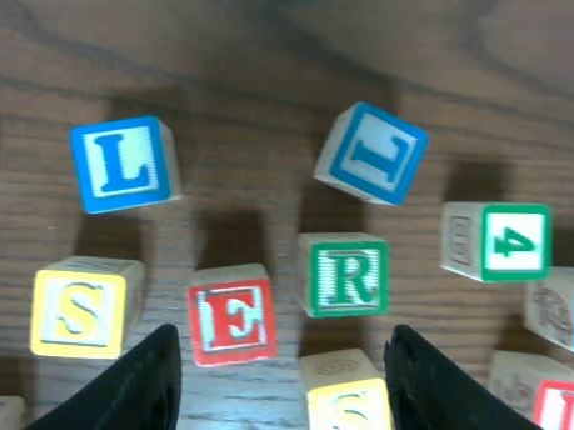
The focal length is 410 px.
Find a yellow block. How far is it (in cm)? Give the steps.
Location: (79, 298)
Opposite edges: (33, 311), (124, 318)
Size in the image = √((124 - 33)² + (318 - 311)²) = 91 px
Physical size ≈ 3.1 cm
Depth = focal length × physical size / size in the image = 410 × 3.1 / 91 = 14.0 cm
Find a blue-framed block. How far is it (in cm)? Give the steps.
Location: (140, 128)
Opposite edges: (76, 171), (165, 158)
Size in the image = √((165 - 76)² + (171 - 158)²) = 90 px
Physical size ≈ 3.0 cm
Depth = focal length × physical size / size in the image = 410 × 3.0 / 90 = 13.7 cm
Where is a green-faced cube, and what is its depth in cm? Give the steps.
Location: (495, 234)
Opposite edges: (496, 203), (496, 281)
Size in the image = 281 - 203 = 78 px
Physical size ≈ 3.1 cm
Depth = focal length × physical size / size in the image = 410 × 3.1 / 78 = 16.3 cm
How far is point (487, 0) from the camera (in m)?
0.185
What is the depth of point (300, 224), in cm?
17.8
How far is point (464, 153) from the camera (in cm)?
18.5
